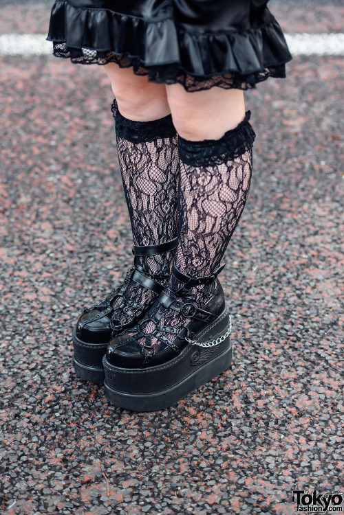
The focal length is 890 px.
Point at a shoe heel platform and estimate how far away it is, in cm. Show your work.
Position in the image: (173, 371)
Edge pixels: (111, 402), (229, 342)
Size in pixels = √((229 − 111)² + (402 − 342)²) = 132 px
Actual size ≈ 24.5 cm
Depth = focal length × actual size / size in pixels = 890 × 24.5 / 132 = 165.2 cm
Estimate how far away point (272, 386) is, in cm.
171.7
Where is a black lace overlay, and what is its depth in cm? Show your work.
Position in the image: (170, 69)
Edge pixels: (55, 55), (284, 77)
Size in pixels = √((284 − 55)² + (77 − 55)²) = 230 px
Actual size ≈ 36.9 cm
Depth = focal length × actual size / size in pixels = 890 × 36.9 / 230 = 142.8 cm
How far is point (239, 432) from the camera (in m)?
1.62
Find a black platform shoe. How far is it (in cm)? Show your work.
Position in the image: (175, 356)
Edge pixels: (112, 402), (223, 299)
Size in pixels = √((223 − 112)² + (402 − 299)²) = 151 px
Actual size ≈ 28.0 cm
Depth = focal length × actual size / size in pixels = 890 × 28.0 / 151 = 165.0 cm
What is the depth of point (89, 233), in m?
2.23
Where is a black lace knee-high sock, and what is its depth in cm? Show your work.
Position in the image: (208, 211)
Edge pixels: (156, 349), (247, 114)
Size in pixels = √((247 − 156)² + (349 − 114)²) = 252 px
Actual size ≈ 44.0 cm
Depth = focal length × actual size / size in pixels = 890 × 44.0 / 252 = 155.4 cm
